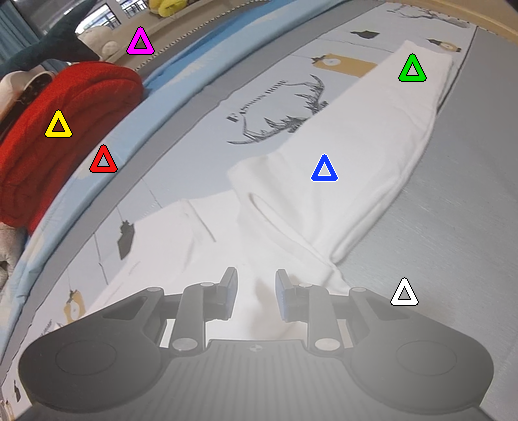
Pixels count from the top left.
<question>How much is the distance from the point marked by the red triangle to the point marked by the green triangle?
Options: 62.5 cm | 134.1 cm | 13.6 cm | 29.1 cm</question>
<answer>62.5 cm</answer>
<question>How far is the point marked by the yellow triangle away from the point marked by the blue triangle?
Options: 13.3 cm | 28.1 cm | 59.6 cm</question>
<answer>59.6 cm</answer>
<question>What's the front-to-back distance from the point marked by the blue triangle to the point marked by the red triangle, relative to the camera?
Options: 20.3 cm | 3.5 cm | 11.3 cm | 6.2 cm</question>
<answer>20.3 cm</answer>
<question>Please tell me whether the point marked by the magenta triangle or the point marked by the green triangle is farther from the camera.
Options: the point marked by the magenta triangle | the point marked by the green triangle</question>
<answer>the point marked by the magenta triangle</answer>
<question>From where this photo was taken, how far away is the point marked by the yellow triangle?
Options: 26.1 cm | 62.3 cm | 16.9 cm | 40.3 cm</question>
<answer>40.3 cm</answer>
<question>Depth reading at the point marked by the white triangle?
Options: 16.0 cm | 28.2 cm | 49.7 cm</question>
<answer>16.0 cm</answer>
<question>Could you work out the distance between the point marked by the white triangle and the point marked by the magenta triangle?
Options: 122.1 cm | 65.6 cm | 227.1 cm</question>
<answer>122.1 cm</answer>
